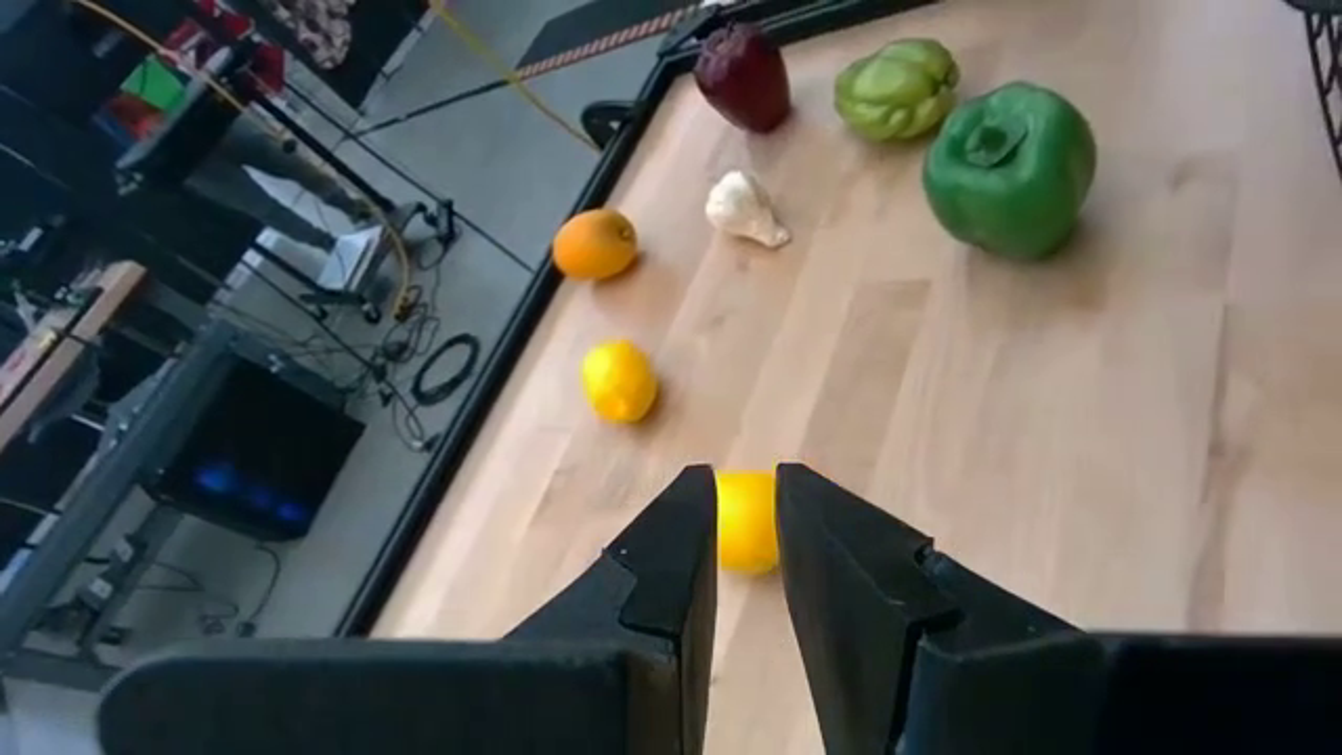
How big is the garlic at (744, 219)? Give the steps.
Real size ≈ 5.4 cm
Edge pixels: (721, 179), (758, 242)
Apparent size = √((758 − 721)² + (242 − 179)²) = 73 px
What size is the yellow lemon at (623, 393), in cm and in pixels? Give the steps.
Real size ≈ 5.8 cm
Edge pixels: (606, 343), (633, 422)
Apparent size = √((633 − 606)² + (422 − 343)²) = 83 px
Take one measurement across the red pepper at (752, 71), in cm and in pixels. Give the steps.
Real size ≈ 6.7 cm
Edge pixels: (717, 108), (777, 47)
Apparent size = √((777 − 717)² + (108 − 47)²) = 86 px
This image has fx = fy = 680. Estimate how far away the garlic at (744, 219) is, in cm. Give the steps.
Distance = focal length × real size ÷ apparent size = 680 × 5.4 ÷ 73 = 50.3 cm
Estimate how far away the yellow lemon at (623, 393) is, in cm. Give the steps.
Distance = focal length × real size ÷ apparent size = 680 × 5.8 ÷ 83 = 47.5 cm
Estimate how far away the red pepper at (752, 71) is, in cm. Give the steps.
Distance = focal length × real size ÷ apparent size = 680 × 6.7 ÷ 86 = 53.0 cm
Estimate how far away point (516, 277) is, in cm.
257.7
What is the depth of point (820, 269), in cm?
46.3
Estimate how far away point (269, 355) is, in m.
2.47
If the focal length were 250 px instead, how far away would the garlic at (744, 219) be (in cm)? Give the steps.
Distance = focal length × real size ÷ apparent size = 250 × 5.4 ÷ 73 = 18.5 cm
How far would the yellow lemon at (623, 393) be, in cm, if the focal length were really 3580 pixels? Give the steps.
Distance = focal length × real size ÷ apparent size = 3580 × 5.8 ÷ 83 = 250.2 cm
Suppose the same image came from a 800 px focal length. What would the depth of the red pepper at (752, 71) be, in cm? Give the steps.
Distance = focal length × real size ÷ apparent size = 800 × 6.7 ÷ 86 = 62.3 cm
